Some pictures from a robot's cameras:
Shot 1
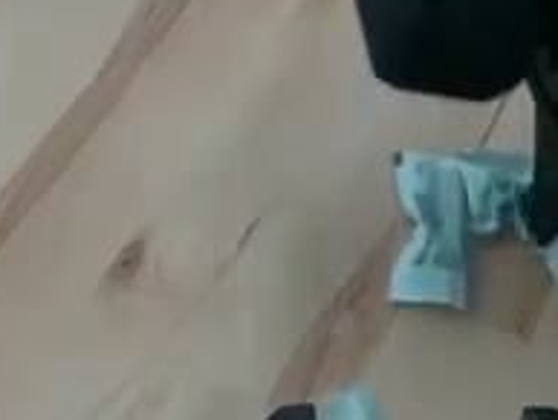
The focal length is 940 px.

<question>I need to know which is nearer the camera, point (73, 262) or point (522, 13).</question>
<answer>Point (522, 13).</answer>
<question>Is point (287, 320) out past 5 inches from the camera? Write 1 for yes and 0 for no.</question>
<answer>1</answer>
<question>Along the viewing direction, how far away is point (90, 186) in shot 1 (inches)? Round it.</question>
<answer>12 inches.</answer>
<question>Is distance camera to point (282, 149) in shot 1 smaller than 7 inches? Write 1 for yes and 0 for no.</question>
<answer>0</answer>
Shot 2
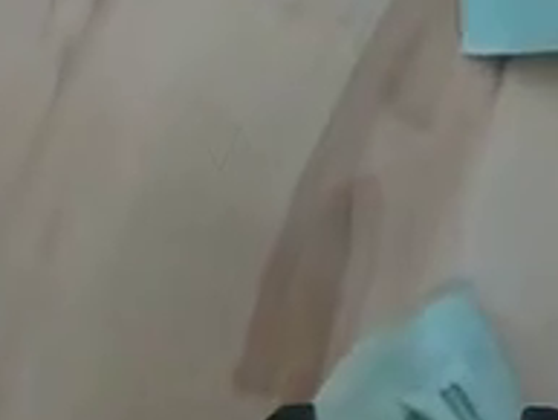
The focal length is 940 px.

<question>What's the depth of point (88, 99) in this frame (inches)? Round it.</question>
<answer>5 inches.</answer>
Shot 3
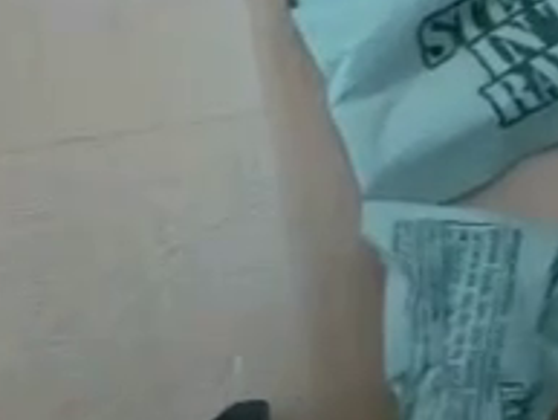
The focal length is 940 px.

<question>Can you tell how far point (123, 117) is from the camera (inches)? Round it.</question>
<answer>5 inches.</answer>
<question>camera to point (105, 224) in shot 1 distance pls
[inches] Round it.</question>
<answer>12 inches.</answer>
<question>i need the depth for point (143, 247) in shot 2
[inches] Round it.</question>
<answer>5 inches.</answer>
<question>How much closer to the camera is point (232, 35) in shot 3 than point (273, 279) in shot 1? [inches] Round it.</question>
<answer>8 inches.</answer>
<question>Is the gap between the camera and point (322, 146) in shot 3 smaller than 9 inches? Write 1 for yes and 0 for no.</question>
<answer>1</answer>
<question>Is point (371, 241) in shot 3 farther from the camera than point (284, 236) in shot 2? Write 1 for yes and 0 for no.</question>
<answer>0</answer>
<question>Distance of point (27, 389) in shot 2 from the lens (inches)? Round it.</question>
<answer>5 inches.</answer>
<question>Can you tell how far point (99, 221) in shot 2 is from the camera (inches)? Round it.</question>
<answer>5 inches.</answer>
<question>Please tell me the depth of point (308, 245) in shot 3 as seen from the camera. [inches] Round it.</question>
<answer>4 inches.</answer>
